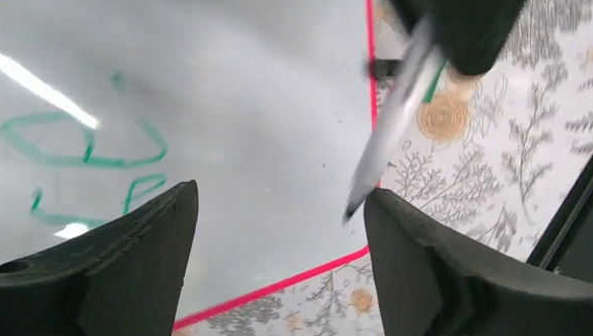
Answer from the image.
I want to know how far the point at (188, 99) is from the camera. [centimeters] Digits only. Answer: 24.3
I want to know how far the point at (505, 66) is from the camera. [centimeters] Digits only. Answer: 34.0
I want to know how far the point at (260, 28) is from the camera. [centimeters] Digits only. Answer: 26.8
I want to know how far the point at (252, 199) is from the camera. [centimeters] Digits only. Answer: 27.7
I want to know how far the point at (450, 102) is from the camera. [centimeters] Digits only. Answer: 35.1
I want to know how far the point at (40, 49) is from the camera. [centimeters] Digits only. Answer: 19.4
